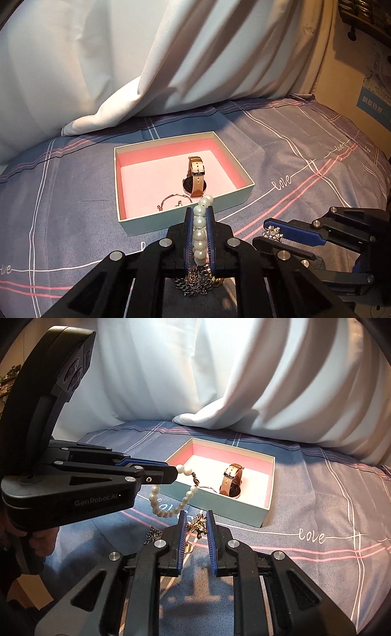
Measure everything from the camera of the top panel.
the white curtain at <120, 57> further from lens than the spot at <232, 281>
Yes
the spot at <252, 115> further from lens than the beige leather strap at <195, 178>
Yes
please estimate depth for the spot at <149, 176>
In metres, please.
Roughly 0.288 m
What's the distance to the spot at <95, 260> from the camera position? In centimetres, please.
Roughly 15.9 cm
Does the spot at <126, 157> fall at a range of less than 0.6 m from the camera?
Yes
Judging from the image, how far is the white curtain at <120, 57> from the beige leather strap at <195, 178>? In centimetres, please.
Roughly 29.8 cm
